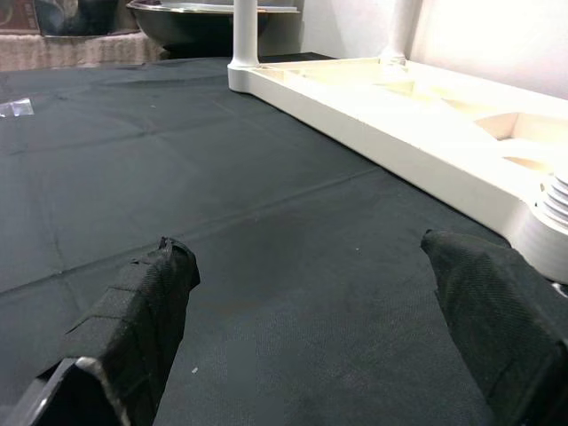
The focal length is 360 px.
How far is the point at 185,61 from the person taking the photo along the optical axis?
70.9 cm

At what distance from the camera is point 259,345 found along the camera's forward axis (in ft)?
0.56

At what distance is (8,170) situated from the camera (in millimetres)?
296

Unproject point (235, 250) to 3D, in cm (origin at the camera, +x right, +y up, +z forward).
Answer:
(-3.5, -2.4, 22.9)

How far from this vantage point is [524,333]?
6.4 centimetres

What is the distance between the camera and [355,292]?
205mm

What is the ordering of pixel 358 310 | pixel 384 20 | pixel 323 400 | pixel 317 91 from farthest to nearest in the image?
1. pixel 384 20
2. pixel 317 91
3. pixel 358 310
4. pixel 323 400

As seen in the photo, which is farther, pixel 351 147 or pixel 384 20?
pixel 384 20

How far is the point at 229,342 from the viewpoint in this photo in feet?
0.56

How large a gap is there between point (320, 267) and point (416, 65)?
1.964ft

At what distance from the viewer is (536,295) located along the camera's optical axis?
66 millimetres

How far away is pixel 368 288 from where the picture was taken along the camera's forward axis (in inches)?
8.19

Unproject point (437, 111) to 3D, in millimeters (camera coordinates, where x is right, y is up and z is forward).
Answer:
(180, 124, 443)

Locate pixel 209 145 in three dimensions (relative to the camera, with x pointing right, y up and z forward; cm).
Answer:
(-8.3, 6.9, 36.9)

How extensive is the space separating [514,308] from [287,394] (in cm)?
11.1

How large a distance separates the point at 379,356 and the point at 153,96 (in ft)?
1.52

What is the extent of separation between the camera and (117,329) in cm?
6.3

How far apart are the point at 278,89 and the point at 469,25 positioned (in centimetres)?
39.4

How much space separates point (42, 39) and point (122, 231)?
0.96 meters

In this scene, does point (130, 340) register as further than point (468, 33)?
No

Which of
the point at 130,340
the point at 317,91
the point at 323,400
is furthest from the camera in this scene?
the point at 317,91

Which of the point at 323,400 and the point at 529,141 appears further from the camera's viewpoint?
the point at 529,141

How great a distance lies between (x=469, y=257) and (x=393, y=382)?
0.329 feet
